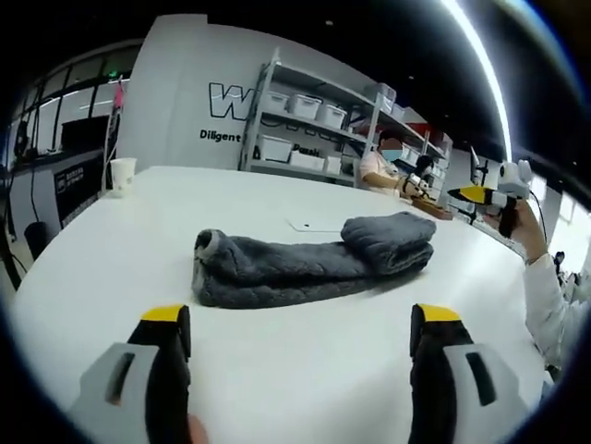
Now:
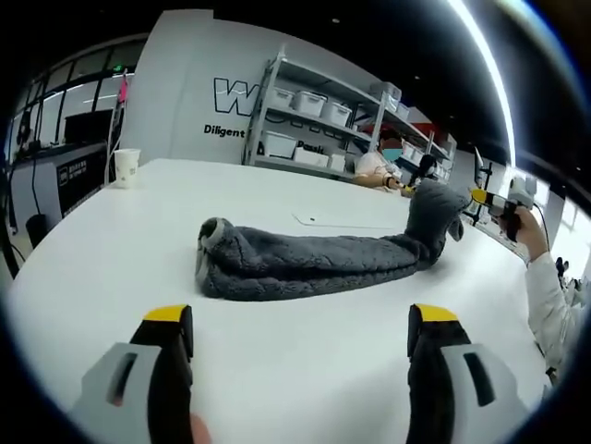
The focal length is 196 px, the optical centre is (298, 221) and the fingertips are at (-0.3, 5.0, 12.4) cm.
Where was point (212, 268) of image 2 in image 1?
[208, 278]
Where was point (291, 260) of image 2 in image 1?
[284, 268]
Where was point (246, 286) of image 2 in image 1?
[240, 295]
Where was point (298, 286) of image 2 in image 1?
[291, 293]
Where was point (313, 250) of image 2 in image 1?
[306, 257]
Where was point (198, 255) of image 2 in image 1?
[194, 265]
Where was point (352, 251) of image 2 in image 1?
[344, 257]
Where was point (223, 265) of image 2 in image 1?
[219, 275]
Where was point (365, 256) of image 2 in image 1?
[357, 262]
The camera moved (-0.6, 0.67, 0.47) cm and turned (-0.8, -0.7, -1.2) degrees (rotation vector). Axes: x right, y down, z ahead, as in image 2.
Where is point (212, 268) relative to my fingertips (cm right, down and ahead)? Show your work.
Same point in image 1: (208, 278)
Lens distortion: too large to triangulate
Depth: about 15.7 cm
Right of the camera: about -7.6 cm
Down from the camera: about 4.1 cm
From the fingertips = (right, down, depth) - fingertips = (-7.6, 4.1, 15.7) - (-0.3, 5.0, 12.4) = (-7.3, -0.9, 3.3) cm
Between the fingers? no
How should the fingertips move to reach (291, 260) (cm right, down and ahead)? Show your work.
Same point in image 1: (284, 268)
Lens distortion: small
Without the rotation = (284, 268) rotated by (0.8, 0.7, 1.2) degrees = (285, 265)
Parallax in x = 285 - 291 = -6 px, too small to triangulate
Depth: about 18.3 cm
Right of the camera = (x - centre x) * depth / focal length = (291 - 298) * 18.3 / 196 = -0.7 cm
Down from the camera = (y - centre y) * depth / focal length = (260 - 221) * 18.3 / 196 = 3.6 cm
From the fingertips = (right, down, depth) - fingertips = (-0.7, 3.6, 18.3) - (-0.3, 5.0, 12.4) = (-0.4, -1.4, 5.9) cm
Between the fingers? no
